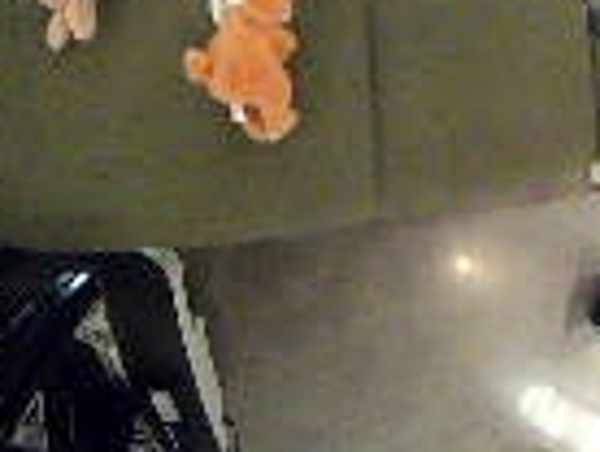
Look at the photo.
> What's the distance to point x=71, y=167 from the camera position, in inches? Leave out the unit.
14.2
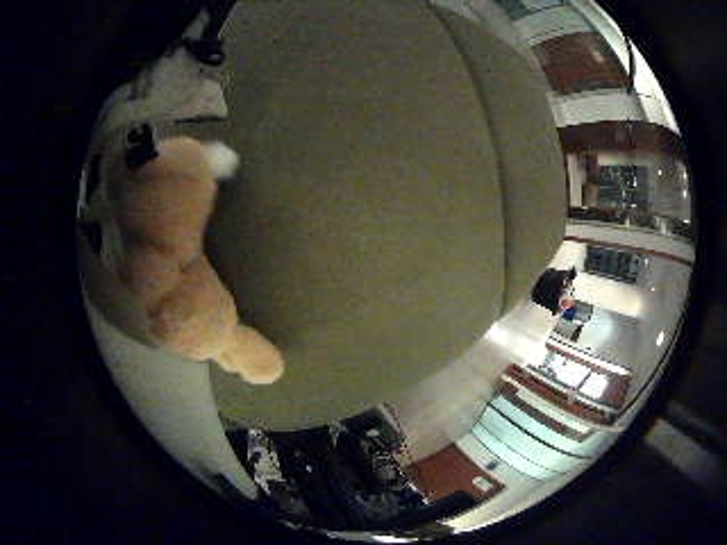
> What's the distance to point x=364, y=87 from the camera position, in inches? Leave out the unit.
5.2
